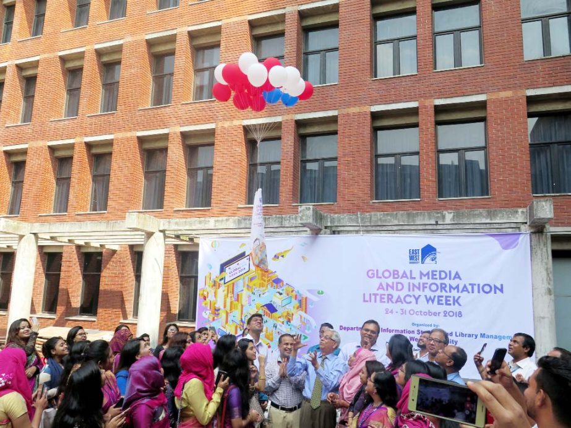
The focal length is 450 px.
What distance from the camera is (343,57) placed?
13.3 meters

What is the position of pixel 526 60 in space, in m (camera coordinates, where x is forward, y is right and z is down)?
(11.49, 6.15, -3.90)

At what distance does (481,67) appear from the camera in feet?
38.9

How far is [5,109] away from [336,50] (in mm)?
13521

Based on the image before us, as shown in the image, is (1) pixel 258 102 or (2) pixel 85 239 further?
(2) pixel 85 239

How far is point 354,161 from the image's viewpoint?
12.6 meters

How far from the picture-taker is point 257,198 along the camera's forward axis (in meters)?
8.93

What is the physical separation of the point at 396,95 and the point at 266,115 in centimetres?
391

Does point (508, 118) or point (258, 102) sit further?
point (508, 118)

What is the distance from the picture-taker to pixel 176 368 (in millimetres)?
5070

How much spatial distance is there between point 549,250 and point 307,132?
25.3 ft

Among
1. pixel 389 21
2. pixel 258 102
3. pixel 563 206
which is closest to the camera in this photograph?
pixel 258 102

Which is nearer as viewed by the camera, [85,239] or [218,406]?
[218,406]

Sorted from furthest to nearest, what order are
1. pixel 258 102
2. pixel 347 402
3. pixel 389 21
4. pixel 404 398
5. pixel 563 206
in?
1. pixel 389 21
2. pixel 563 206
3. pixel 258 102
4. pixel 347 402
5. pixel 404 398

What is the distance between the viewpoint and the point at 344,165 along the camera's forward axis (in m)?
12.7

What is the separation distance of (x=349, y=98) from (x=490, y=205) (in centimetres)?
487

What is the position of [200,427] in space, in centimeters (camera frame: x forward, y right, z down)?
(399, -76, 189)

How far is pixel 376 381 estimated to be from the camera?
4016mm

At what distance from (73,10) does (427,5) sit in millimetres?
13954

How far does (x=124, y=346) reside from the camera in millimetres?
4852

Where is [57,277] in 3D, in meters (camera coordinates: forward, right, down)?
(16.75, -8.48, 2.36)

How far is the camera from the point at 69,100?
17641 mm

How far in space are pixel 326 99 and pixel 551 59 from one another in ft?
19.1
